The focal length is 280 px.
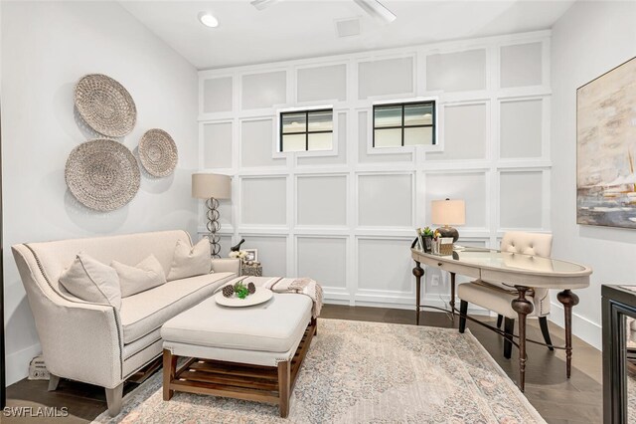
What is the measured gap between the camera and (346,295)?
135 inches

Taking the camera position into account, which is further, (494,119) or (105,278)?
(494,119)

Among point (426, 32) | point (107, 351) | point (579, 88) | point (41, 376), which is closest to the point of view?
point (107, 351)

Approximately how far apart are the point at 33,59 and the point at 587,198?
4.55m

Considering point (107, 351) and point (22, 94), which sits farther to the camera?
point (22, 94)

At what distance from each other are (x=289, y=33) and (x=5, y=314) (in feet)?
11.3

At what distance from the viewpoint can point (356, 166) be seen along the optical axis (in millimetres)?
3400

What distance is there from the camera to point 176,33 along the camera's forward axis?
3119 mm

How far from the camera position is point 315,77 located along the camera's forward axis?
3.53m

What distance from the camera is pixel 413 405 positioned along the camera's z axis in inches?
64.4

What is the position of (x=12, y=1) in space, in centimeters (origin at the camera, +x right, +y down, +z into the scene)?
(-209, -144, 189)

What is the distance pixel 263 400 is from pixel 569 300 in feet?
6.83

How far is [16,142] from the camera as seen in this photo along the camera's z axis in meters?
1.92

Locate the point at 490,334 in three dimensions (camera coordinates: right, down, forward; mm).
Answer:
(1610, 1146, 2580)

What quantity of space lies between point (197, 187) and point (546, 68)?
4103 mm

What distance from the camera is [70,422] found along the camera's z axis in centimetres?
150

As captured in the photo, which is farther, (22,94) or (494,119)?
(494,119)

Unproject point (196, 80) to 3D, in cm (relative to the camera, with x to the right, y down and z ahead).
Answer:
(-169, -183, 384)

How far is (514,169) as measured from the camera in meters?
3.04

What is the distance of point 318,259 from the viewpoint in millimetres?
3533

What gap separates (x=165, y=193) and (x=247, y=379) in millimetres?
2417

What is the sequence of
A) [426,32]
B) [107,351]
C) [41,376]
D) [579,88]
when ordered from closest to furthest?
[107,351], [41,376], [579,88], [426,32]

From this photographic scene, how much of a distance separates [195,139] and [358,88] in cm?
229
